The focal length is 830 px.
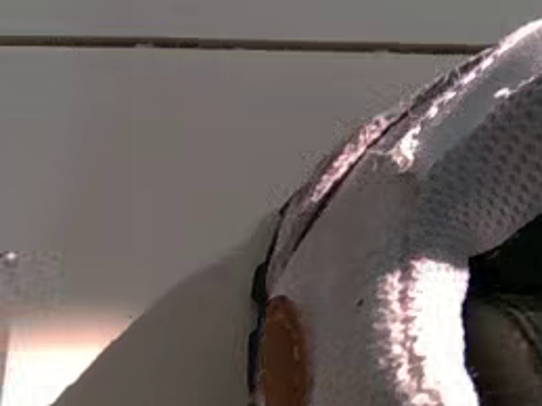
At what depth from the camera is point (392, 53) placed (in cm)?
13.9

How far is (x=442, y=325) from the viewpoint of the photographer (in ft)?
0.236

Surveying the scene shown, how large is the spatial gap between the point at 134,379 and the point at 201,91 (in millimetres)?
46

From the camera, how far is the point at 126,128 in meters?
0.121

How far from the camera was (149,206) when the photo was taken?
0.381ft

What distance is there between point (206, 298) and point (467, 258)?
4.4 cm

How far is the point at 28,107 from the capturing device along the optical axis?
11.8 centimetres

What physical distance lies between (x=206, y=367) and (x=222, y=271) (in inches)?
0.56

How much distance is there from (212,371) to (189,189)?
27mm

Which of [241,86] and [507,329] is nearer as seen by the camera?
[507,329]

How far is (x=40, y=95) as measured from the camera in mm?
119

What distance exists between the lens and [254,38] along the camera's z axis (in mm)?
134

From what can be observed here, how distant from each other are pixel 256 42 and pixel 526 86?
62 mm

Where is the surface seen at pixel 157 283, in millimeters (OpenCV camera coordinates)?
(-15, 11, 111)

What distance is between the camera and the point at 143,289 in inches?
4.35

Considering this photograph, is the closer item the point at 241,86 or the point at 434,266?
the point at 434,266

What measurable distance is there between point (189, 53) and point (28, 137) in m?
0.029

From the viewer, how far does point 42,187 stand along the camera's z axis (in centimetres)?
11.3

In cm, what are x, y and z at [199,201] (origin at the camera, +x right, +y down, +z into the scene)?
(-1.0, 0.0, 11.9)

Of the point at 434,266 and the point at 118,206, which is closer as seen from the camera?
the point at 434,266

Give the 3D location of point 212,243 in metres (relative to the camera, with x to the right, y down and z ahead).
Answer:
(-0.008, 0.006, 0.117)
